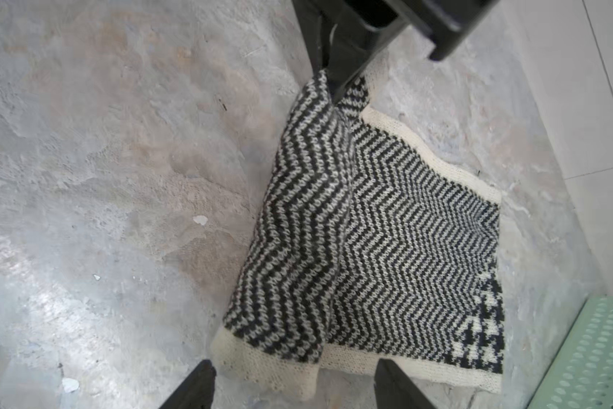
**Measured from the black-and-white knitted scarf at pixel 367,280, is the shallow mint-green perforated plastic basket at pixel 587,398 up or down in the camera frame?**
down

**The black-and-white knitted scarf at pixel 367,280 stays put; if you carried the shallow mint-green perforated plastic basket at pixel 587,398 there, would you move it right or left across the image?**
left

